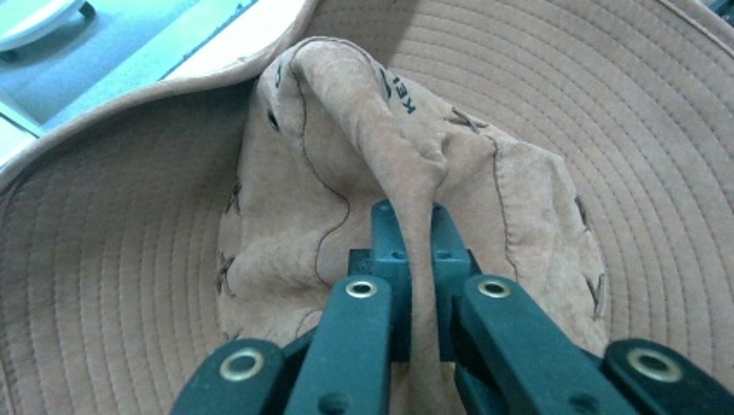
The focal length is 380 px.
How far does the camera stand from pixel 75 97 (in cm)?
137.5

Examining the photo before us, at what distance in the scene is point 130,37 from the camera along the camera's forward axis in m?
1.482

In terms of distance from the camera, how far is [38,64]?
1.467 m

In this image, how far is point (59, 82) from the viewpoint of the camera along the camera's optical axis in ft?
4.653

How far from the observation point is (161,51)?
143.3 centimetres

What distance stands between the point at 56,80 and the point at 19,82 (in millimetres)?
141

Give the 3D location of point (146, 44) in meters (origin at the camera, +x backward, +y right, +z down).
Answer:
(-1.457, -0.864, -0.641)

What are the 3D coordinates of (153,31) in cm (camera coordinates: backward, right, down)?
(-148.0, -85.0, -69.9)

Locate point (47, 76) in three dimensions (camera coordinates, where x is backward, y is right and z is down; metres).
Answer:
(-1.435, -1.230, -0.505)

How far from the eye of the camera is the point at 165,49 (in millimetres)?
1433

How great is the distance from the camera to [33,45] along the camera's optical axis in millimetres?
1515

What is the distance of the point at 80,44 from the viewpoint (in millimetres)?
1498

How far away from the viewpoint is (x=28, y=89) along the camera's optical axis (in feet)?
4.628
